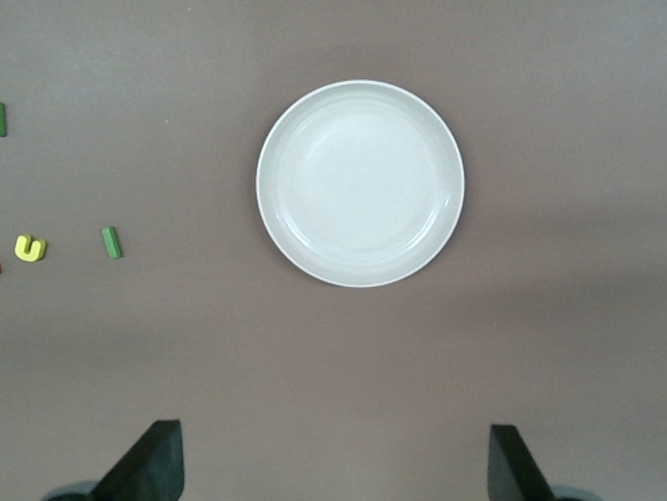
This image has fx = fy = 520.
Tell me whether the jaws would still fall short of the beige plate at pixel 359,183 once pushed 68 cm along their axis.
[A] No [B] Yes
A
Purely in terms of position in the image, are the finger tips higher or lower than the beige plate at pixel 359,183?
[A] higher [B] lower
B
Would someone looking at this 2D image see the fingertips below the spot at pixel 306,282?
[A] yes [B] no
A
